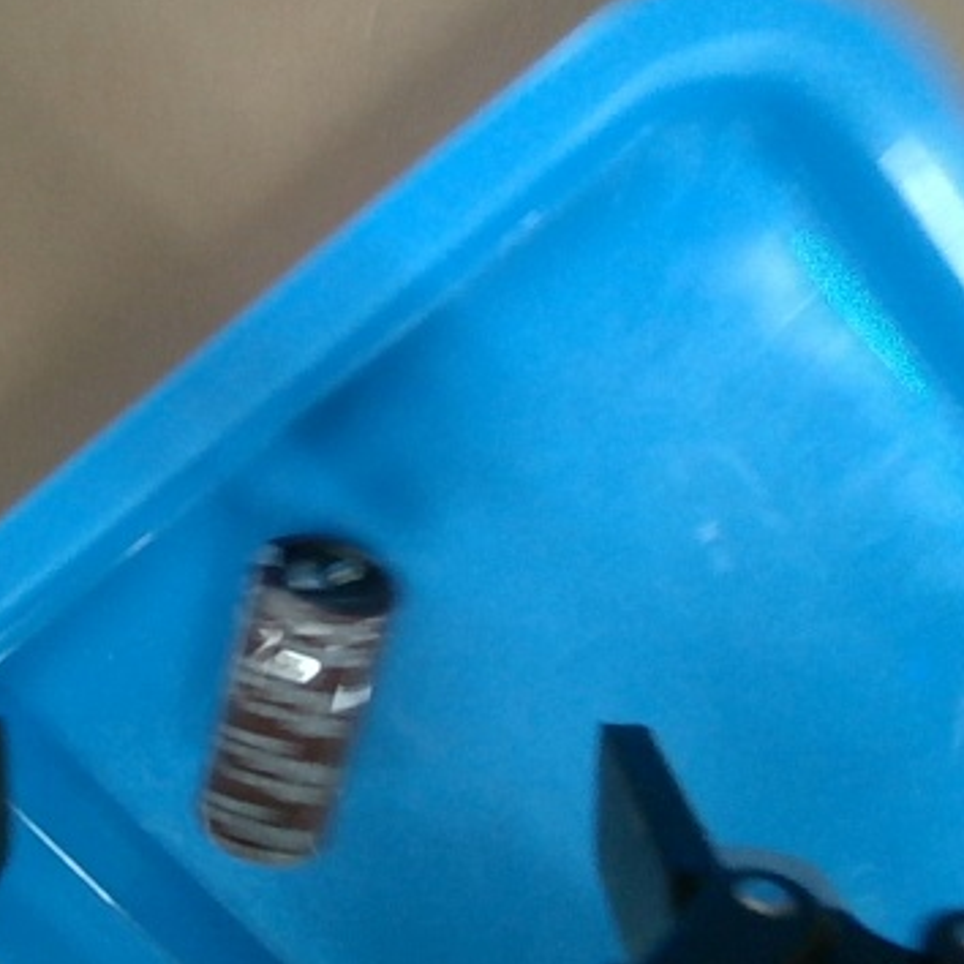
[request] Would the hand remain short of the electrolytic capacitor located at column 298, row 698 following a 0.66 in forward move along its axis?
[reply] yep
